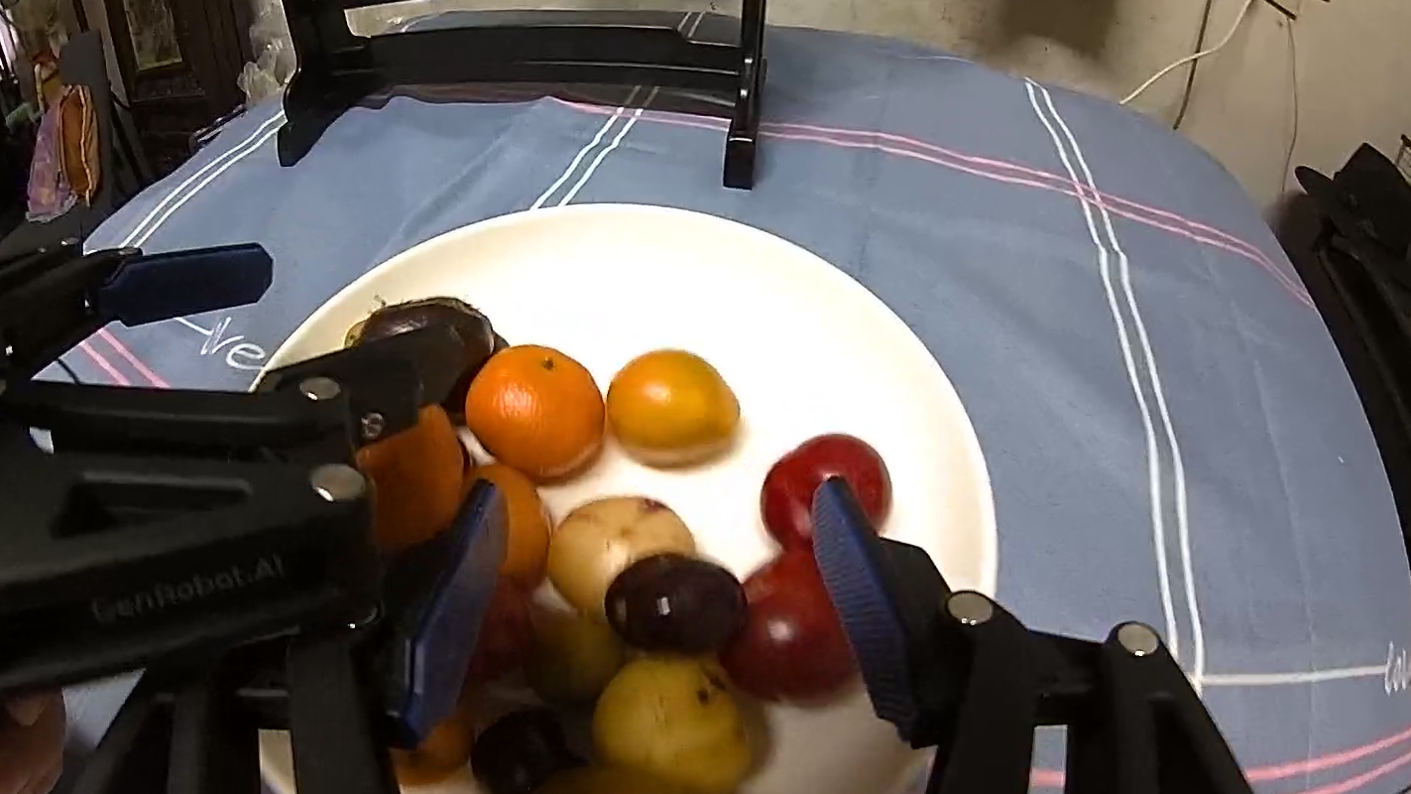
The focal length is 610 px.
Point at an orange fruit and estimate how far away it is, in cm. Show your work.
Position in the image: (536, 410)
Opposite edges: (474, 378), (600, 443)
Size in the image = sqrt((600 - 474)**2 + (443 - 378)**2) = 142 px
Actual size ~ 4.4 cm
Distance from the camera = focal length * actual size / size in the image = 610 * 4.4 / 142 = 18.9 cm
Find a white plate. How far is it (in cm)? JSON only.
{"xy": [603, 285], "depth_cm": 25.0}
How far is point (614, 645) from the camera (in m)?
0.140
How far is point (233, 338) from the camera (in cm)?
23.1
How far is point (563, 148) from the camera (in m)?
0.367
